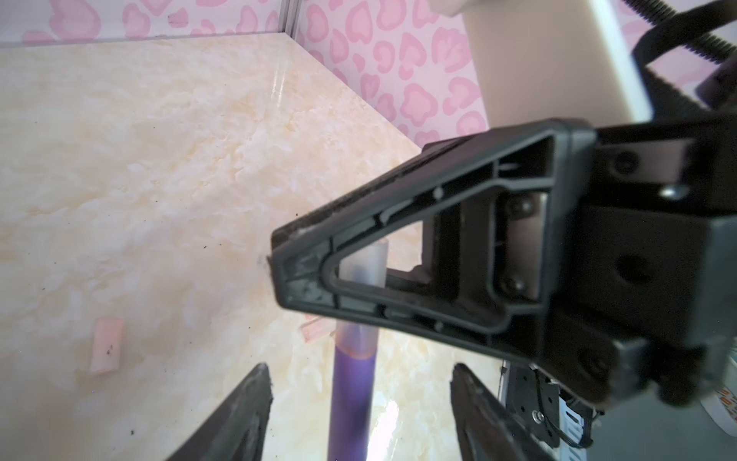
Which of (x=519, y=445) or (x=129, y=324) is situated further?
(x=129, y=324)

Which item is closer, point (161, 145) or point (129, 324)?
point (129, 324)

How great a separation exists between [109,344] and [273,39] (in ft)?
2.021

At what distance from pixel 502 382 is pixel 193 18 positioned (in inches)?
29.82

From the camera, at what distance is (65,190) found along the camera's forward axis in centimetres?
25.0

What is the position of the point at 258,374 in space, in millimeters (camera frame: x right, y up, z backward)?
(-33, -45, -85)

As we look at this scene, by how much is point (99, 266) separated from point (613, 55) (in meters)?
0.346

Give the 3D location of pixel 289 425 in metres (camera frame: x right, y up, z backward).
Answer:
(-0.059, -0.158, -0.223)

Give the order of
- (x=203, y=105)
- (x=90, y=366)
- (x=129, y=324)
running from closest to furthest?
(x=90, y=366) → (x=129, y=324) → (x=203, y=105)

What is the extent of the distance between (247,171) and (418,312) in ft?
1.106

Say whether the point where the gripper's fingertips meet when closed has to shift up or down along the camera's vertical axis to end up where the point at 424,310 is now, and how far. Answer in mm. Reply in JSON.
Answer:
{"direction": "up", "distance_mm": 29}

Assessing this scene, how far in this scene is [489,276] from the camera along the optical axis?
0.252ft

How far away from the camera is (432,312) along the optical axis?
7.4 cm

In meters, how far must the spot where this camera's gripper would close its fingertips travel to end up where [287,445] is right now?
0.178

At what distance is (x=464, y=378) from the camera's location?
0.271ft

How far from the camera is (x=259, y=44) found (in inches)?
21.35

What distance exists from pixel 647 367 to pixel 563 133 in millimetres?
56

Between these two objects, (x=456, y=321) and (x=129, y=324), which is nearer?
(x=456, y=321)

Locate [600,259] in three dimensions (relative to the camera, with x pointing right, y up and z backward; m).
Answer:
(0.063, -0.007, -0.067)

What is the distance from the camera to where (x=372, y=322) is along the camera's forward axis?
7.5cm

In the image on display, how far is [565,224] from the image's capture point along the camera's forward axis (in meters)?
0.070

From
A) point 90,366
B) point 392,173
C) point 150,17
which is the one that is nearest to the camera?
point 392,173

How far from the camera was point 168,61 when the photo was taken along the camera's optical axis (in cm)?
40.5

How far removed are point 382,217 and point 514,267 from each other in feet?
0.138

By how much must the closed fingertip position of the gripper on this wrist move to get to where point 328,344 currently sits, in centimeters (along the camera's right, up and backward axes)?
(-3.2, -6.1, -17.9)

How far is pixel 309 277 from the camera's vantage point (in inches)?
2.76

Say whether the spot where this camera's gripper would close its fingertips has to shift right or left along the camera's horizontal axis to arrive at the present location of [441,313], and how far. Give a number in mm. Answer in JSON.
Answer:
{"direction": "right", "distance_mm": 25}
